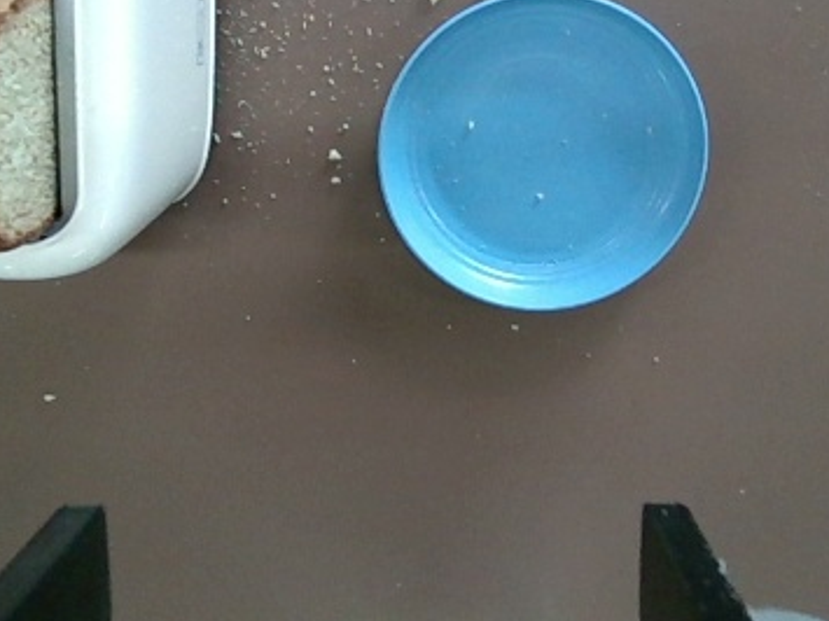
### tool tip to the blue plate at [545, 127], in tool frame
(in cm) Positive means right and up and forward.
(+7.7, +6.2, +40.1)

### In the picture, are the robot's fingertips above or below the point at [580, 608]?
above

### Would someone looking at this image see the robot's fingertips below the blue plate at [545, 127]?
yes

